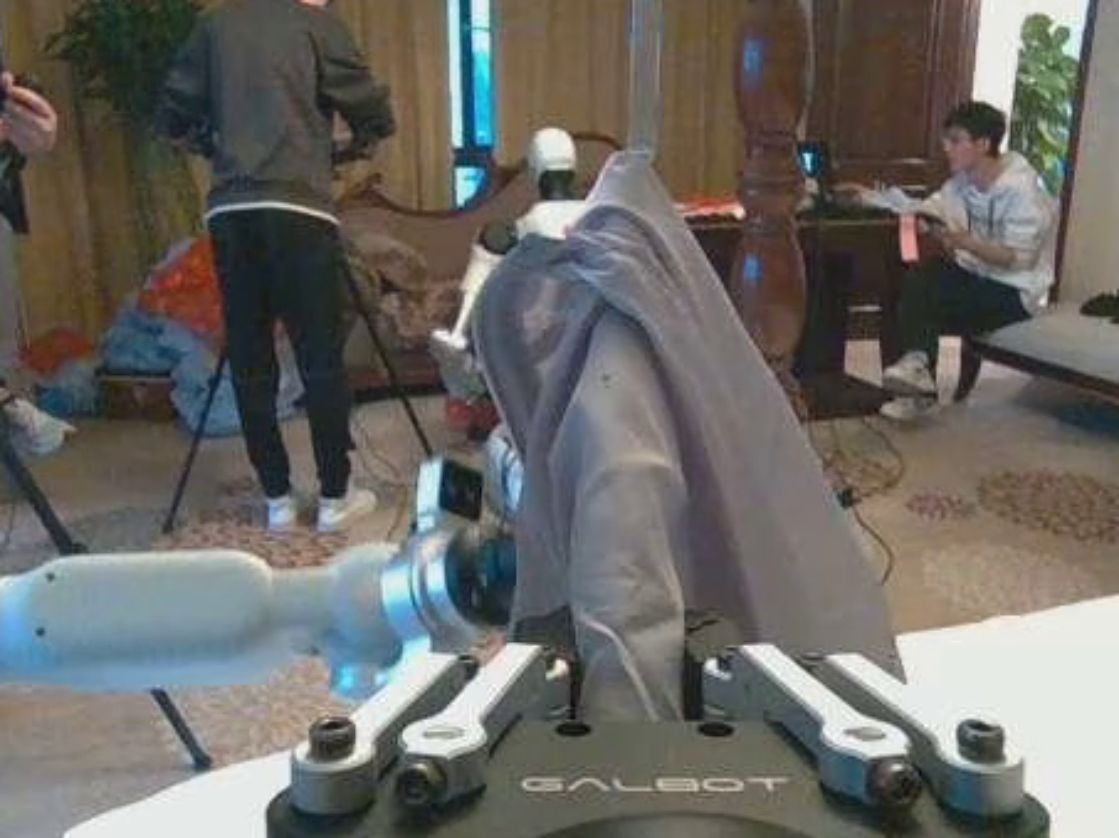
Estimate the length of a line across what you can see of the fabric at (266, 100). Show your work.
Actual span: about 56.7 cm
Edges: (213, 13), (329, 203)
Span in pixels = sqrt((329 - 213)^2 + (203 - 13)^2) = 223 px
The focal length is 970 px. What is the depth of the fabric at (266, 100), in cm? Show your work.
Depth = focal length * actual span / span in pixels = 970 * 56.7 / 223 = 246.6 cm
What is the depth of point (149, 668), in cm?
58.3
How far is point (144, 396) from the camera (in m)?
3.75
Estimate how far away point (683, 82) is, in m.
5.34
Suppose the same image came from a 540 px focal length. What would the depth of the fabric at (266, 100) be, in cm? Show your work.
Depth = focal length * actual span / span in pixels = 540 * 56.7 / 223 = 137.3 cm
